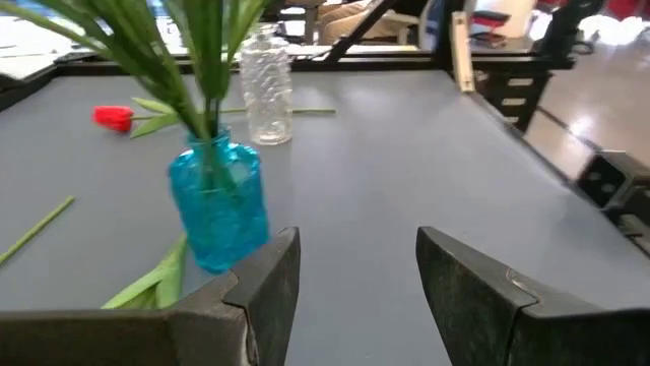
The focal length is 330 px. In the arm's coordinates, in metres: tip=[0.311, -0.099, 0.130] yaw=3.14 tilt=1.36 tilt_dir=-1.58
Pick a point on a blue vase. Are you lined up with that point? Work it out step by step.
Blue vase: at (220, 204)
Going straight down, the gripper lands: below the image
Offset right in the image ≈ -0.081 m
Offset up in the image ≈ 0.100 m
Image right, in the arm's axes = (cos(yaw), sin(yaw)) = (cos(3.14), sin(3.14)) = (-1.000, 0.002)
Image up, in the arm's axes = (-sin(yaw), cos(yaw)) = (-0.002, -1.000)
Move = offset right × image right + offset up × image up = -0.081 × (-1.000, 0.002) + 0.100 × (-0.002, -1.000) = (0.081, -0.100) m
Target = tip + move = (0.311, -0.099) + (0.081, -0.100) = (0.392, -0.199) m
Distance to move = √(0.081² + (-0.100)²) = 0.129 m
Lined up (within 0.02 m)? 0.129 ≥ 0.02, so no
